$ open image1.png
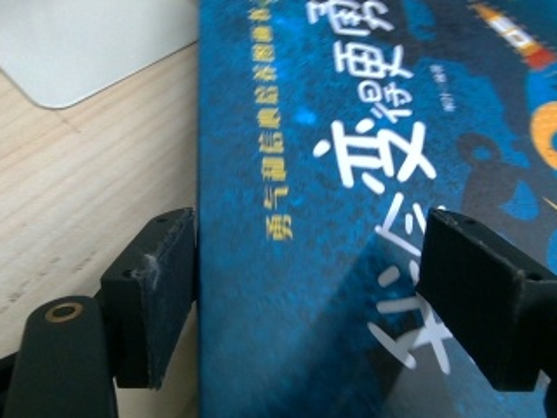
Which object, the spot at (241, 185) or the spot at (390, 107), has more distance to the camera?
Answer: Between the spot at (241, 185) and the spot at (390, 107), the one lying at greater depth is the spot at (390, 107).
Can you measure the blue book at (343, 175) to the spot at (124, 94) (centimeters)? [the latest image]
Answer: A string stretched from the blue book at (343, 175) to the spot at (124, 94) would measure 9.3cm.
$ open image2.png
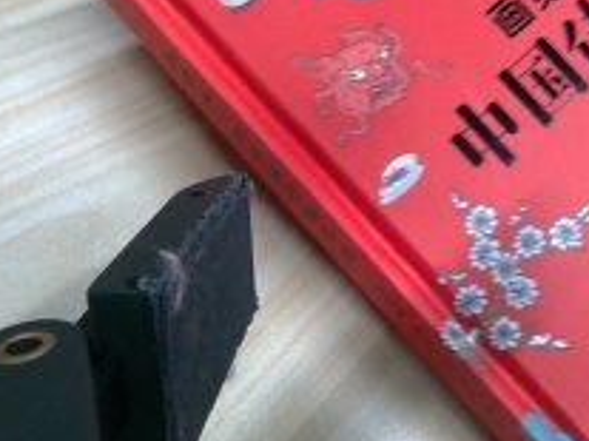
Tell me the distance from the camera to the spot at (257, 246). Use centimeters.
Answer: Along the camera's viewing axis, the spot at (257, 246) is 15.1cm out.
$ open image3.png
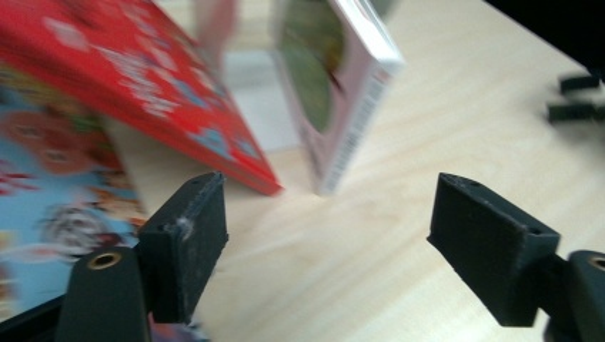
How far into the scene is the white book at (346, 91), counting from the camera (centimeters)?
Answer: The camera is separated from the white book at (346, 91) by 18.0cm.
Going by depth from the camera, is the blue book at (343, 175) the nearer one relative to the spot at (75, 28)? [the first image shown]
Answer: yes
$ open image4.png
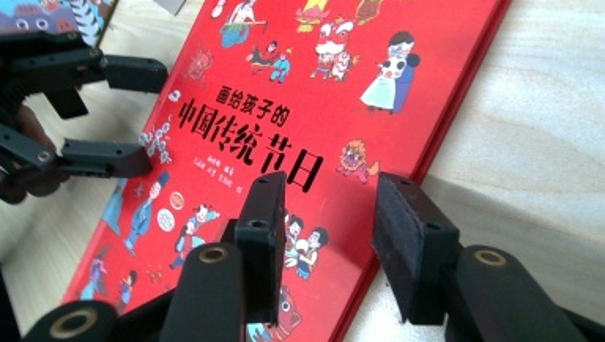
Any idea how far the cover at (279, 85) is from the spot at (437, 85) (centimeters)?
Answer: The straight-line distance between the cover at (279, 85) and the spot at (437, 85) is 8.1cm.
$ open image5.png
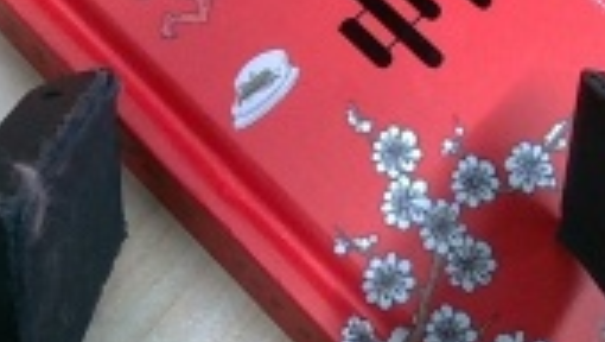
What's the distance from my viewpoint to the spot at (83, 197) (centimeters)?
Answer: Along the camera's viewing axis, the spot at (83, 197) is 7.7cm out.
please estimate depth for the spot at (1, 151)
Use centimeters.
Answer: The camera depth at the spot at (1, 151) is 7.0cm.
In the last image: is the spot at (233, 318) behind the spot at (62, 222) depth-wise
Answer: yes
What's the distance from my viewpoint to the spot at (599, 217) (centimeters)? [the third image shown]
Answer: The spot at (599, 217) is at a depth of 29.1cm.
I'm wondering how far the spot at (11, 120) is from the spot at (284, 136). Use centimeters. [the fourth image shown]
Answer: The spot at (11, 120) lies at a distance from the spot at (284, 136) of about 16.9cm.
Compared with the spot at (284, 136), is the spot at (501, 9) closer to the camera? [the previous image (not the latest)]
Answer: yes
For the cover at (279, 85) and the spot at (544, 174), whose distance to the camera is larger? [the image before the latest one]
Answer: Between the cover at (279, 85) and the spot at (544, 174), the object deeper in the scene is the cover at (279, 85).
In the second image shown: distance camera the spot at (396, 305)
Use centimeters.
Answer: The spot at (396, 305) sits 11.8cm from the camera.
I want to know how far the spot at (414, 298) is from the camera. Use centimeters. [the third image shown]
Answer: By my estimate, the spot at (414, 298) is 21.4cm from the camera.
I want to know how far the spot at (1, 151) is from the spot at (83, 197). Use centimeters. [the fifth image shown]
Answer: Measured point to point, the spot at (1, 151) and the spot at (83, 197) are 1.0cm apart.
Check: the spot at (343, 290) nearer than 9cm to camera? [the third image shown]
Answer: no
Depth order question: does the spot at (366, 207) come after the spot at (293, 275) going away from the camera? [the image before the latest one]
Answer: no
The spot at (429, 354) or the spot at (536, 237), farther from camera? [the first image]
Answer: Between the spot at (429, 354) and the spot at (536, 237), the greater distance from the camera belongs to the spot at (536, 237).
